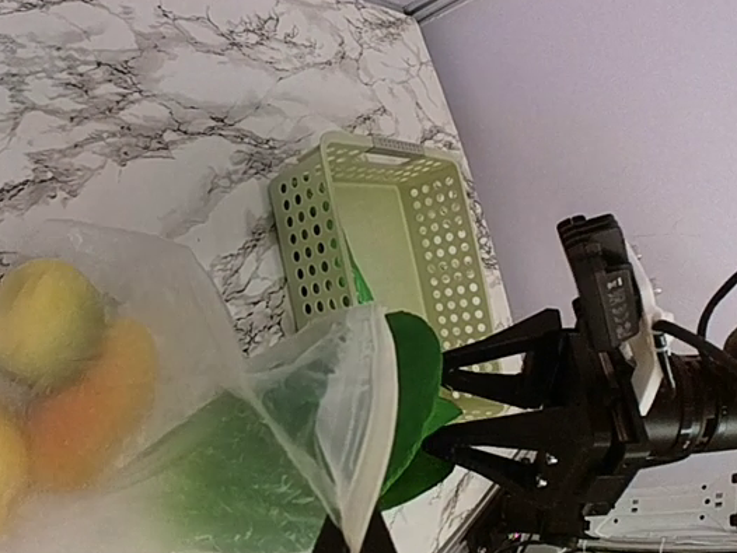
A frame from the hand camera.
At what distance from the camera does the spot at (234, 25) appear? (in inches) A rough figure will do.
About 16in
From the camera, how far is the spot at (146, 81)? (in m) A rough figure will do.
About 0.33m
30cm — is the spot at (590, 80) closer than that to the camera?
Nope
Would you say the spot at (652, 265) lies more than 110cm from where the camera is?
Nope
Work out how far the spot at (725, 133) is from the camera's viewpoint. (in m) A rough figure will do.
About 0.50m
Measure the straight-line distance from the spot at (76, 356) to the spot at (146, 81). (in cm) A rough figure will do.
About 23cm
